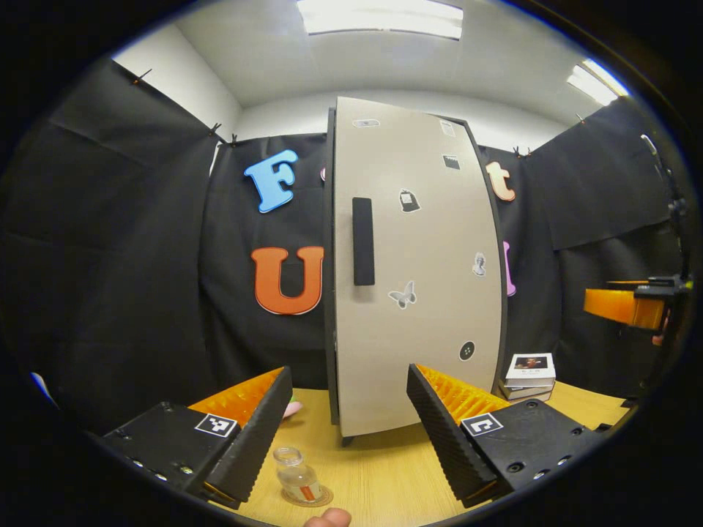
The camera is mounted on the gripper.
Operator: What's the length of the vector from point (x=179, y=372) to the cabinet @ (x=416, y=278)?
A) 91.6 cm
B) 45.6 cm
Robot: A
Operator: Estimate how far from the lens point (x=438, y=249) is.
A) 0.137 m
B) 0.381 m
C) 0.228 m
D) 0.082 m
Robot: B
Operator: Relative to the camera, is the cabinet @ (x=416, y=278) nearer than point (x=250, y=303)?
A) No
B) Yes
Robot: B
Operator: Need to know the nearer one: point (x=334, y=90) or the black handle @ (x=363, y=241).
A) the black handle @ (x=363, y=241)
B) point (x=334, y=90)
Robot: A
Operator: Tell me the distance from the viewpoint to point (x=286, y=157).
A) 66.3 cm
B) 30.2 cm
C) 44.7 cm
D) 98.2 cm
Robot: D
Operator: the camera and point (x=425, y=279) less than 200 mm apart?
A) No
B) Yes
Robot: A
